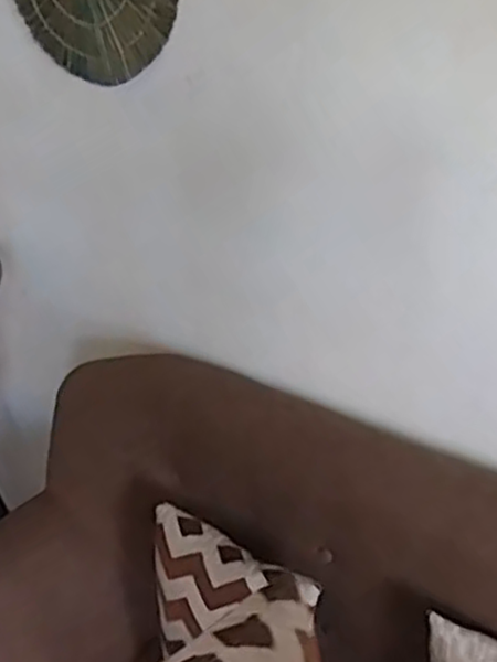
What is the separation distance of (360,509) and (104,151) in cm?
67.1

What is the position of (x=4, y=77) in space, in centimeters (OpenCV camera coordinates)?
(-42.3, -43.9, 129.8)

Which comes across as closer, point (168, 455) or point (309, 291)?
point (309, 291)

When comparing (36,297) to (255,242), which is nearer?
(255,242)

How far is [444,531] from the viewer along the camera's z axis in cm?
99.2

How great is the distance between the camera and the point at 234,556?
112.0cm

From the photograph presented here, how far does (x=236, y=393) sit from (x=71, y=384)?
11.67 inches

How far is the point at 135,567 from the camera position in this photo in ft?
4.263

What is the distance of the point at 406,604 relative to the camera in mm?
1019

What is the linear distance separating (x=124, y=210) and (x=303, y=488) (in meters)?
0.522

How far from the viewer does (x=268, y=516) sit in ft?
3.926

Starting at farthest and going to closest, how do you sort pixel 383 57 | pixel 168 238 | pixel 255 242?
pixel 168 238
pixel 255 242
pixel 383 57

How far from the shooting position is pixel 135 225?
1249mm

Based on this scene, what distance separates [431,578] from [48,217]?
34.99 inches

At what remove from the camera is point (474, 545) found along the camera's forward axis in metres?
0.975

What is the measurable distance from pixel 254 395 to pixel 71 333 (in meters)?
0.454

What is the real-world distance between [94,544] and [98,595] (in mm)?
79

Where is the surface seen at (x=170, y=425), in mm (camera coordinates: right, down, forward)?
(-130, 156, 1301)

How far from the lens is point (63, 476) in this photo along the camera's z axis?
1314 millimetres

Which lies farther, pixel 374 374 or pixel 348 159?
pixel 374 374

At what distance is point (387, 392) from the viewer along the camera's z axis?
107.6cm

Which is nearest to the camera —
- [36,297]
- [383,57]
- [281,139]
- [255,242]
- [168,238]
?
[383,57]

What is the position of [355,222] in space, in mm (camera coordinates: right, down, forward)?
(137, -140, 985)
